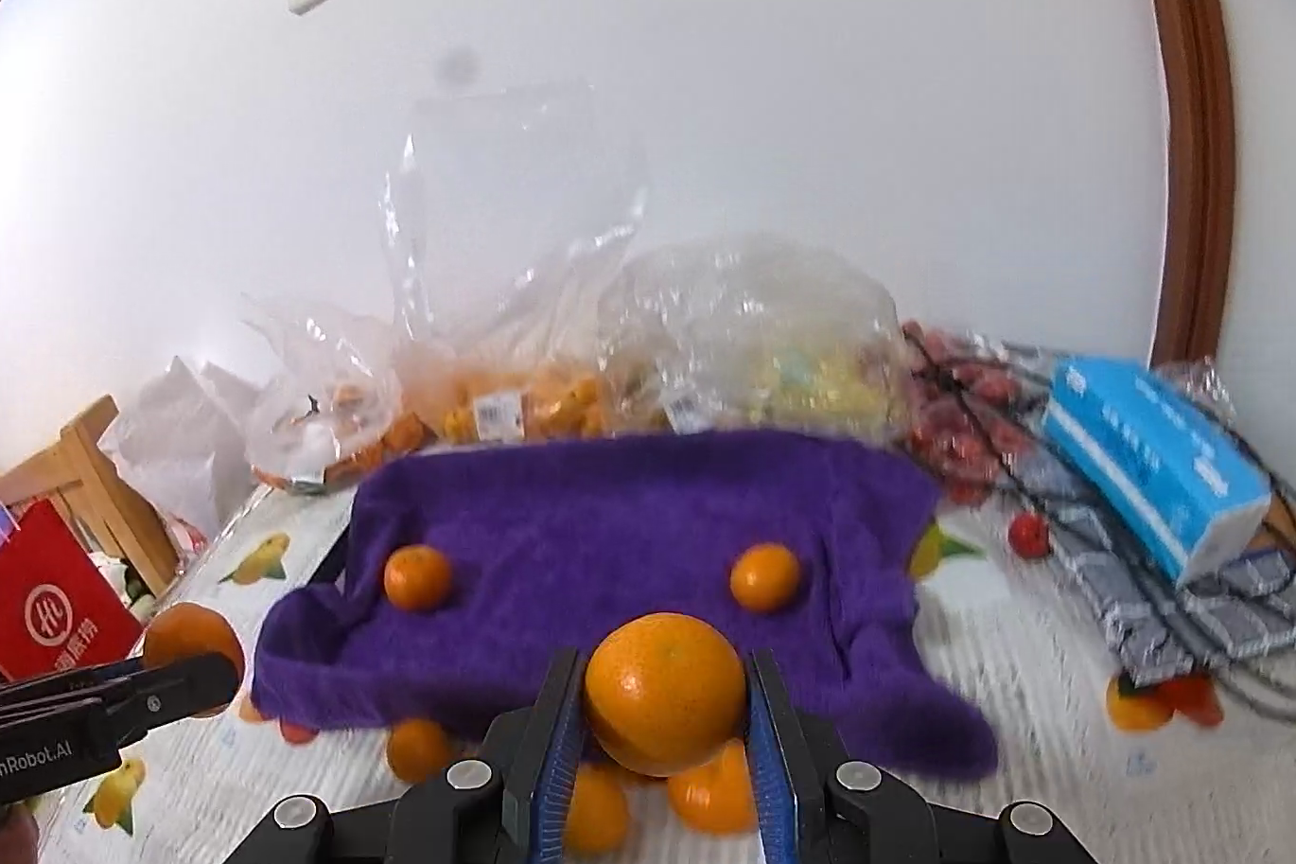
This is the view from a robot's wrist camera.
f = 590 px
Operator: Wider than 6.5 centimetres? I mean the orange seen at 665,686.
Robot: No
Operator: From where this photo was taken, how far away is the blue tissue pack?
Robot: 23.6 centimetres
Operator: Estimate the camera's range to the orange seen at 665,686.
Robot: 9.7 centimetres
